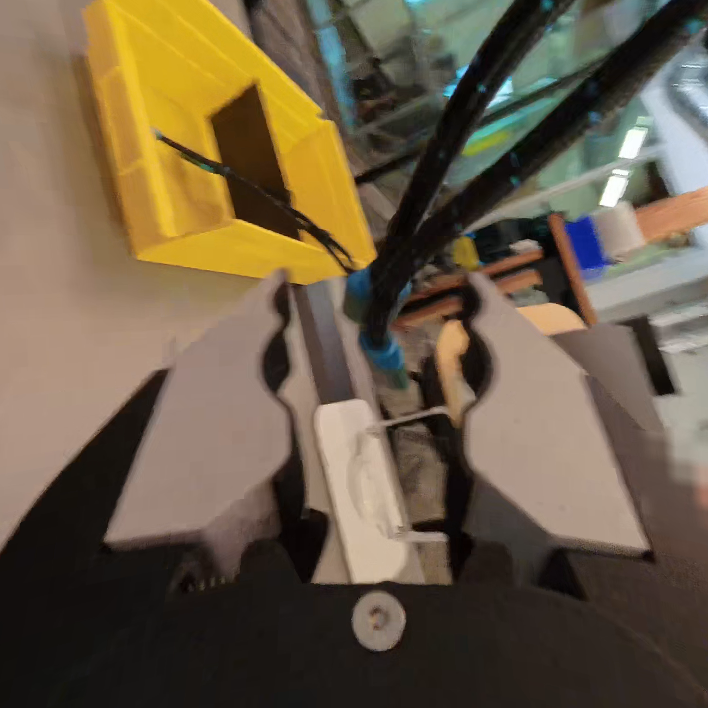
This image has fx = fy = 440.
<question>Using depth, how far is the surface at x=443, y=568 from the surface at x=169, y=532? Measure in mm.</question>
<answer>Roughly 3104 mm.</answer>
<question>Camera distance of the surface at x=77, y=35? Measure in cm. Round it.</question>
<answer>Depth: 36 cm.</answer>
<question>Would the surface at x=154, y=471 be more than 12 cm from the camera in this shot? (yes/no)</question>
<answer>No</answer>
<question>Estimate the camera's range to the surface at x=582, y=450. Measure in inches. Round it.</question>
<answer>Its depth is about 3 in.</answer>
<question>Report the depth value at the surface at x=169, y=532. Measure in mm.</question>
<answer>Close to 66 mm.</answer>
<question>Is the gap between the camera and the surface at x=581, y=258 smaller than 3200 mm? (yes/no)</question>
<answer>Yes</answer>
